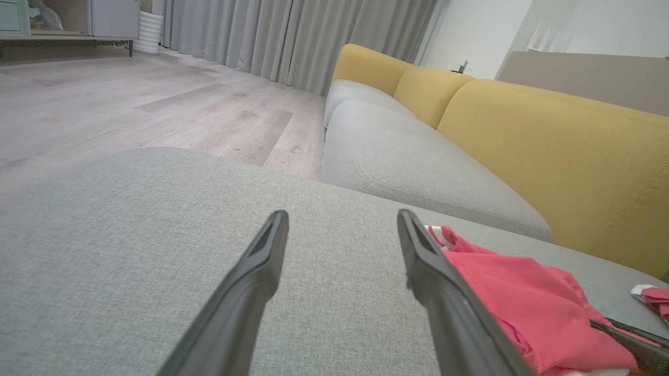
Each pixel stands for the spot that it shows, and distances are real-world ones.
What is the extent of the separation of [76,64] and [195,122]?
1083mm

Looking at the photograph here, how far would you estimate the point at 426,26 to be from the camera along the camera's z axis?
128.55 inches

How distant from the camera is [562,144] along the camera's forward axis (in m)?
0.767

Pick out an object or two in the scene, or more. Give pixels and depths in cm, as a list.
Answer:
- garment (532, 310): 20.8 cm

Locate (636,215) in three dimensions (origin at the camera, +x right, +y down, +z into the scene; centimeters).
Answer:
(68.5, 6.0, 56.9)

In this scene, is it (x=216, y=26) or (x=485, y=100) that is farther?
(x=216, y=26)

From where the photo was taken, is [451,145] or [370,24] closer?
[451,145]

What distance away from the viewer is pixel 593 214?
0.631 meters

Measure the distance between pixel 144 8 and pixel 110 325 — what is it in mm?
3348

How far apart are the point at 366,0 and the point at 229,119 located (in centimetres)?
246.3

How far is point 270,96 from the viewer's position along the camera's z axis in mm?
2603

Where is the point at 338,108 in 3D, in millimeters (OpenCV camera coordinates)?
(23, -410, 1421)

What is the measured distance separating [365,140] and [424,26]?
10.518ft

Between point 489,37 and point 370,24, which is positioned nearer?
point 489,37

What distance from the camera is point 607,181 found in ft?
2.030

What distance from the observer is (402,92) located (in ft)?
7.986

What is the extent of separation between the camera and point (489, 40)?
6.099 ft

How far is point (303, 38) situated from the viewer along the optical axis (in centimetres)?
327.6
